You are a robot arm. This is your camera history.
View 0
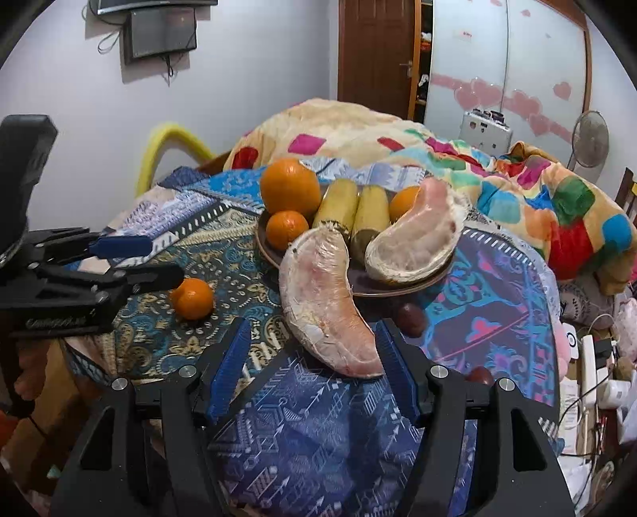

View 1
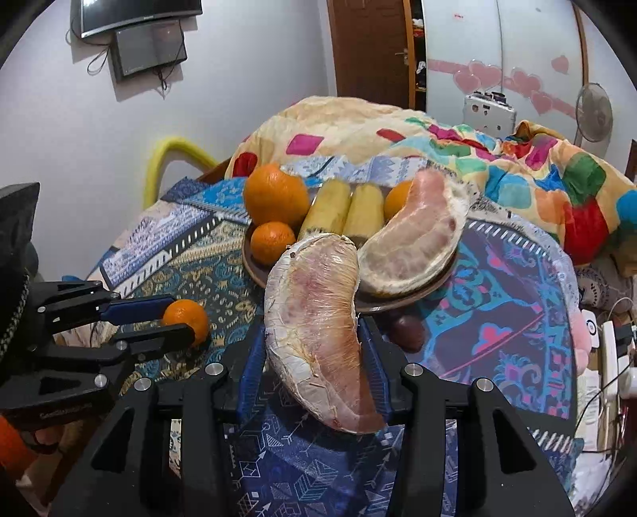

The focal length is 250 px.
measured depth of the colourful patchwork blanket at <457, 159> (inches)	18.4
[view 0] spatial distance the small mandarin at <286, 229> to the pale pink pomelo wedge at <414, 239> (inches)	4.0
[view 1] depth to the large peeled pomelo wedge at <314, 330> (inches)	4.1
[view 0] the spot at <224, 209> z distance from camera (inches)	11.8
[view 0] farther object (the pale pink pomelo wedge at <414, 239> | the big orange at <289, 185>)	big orange
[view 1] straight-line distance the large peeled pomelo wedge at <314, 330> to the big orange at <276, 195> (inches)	5.1
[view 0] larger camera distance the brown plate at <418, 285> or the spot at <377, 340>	brown plate at <418, 285>
